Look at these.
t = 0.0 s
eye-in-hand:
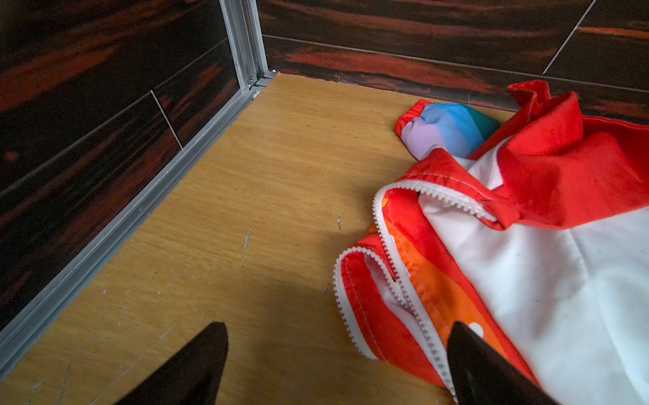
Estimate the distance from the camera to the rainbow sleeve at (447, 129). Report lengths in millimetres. Approx. 265 millimeters
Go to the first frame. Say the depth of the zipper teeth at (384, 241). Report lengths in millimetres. Approx. 174 millimeters
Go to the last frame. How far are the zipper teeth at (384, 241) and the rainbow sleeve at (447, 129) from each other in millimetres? Approx. 169 millimeters
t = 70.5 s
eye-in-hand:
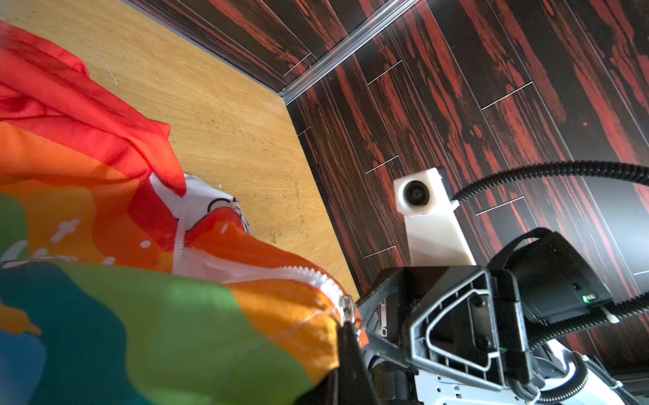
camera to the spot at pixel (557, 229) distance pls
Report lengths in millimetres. Approx. 534 millimeters
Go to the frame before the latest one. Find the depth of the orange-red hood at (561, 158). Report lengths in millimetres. Approx. 132 millimeters
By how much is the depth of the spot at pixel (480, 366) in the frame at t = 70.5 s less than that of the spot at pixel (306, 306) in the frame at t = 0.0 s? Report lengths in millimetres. 48 millimeters
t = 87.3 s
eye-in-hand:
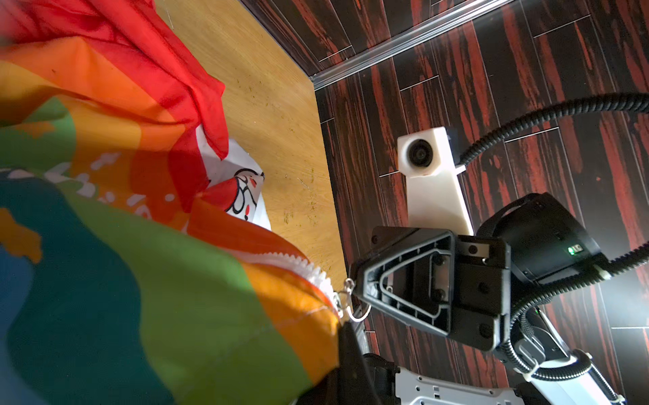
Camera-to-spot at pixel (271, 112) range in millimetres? Approx. 488 millimeters
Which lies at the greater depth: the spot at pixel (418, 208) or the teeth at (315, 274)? The spot at pixel (418, 208)
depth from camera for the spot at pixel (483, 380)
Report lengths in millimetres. Approx. 616 millimeters
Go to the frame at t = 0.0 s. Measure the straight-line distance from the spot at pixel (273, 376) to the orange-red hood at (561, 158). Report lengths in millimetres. Approx. 214 millimeters
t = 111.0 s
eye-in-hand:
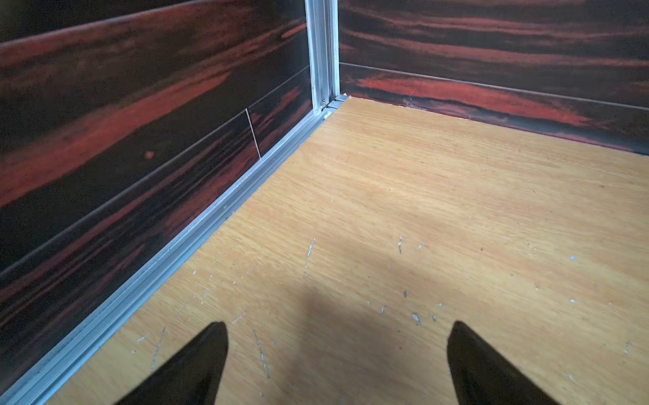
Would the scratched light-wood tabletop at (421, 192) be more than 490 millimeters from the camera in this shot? No
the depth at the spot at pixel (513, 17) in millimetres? Approx. 286 millimeters
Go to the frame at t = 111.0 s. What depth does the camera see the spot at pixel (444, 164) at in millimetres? Approx. 291 millimeters
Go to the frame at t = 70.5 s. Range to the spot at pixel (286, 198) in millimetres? Approx. 555 millimeters
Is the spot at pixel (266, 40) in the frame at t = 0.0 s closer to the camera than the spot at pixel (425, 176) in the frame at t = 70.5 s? No
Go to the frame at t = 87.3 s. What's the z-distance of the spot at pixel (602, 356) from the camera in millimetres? Approx. 529 millimeters
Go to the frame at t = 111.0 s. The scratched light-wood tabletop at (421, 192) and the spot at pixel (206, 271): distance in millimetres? Approx. 233 millimeters
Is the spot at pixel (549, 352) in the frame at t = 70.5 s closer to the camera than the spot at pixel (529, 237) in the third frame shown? No
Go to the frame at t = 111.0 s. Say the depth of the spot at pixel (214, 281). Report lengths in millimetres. Approx. 199 millimeters
